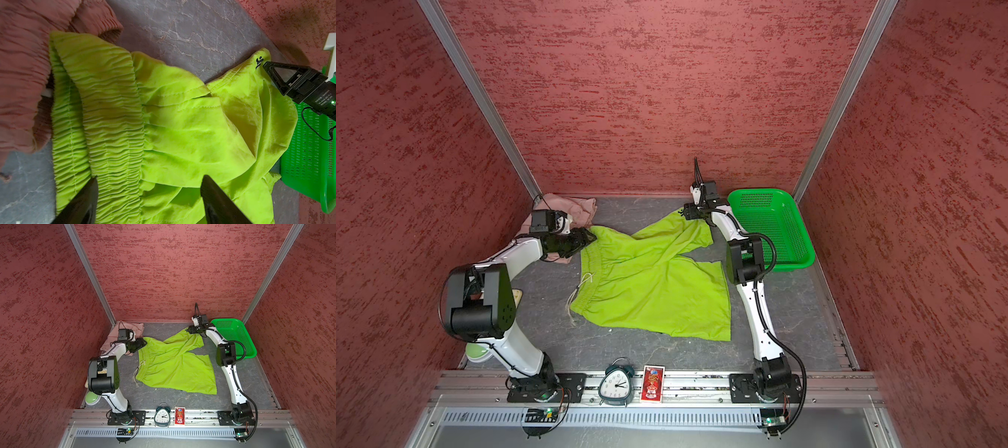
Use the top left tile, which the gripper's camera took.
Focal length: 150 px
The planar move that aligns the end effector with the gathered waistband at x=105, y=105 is 0.032 m to the left and 0.034 m up.
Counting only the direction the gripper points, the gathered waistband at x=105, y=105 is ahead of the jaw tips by 0.036 m.
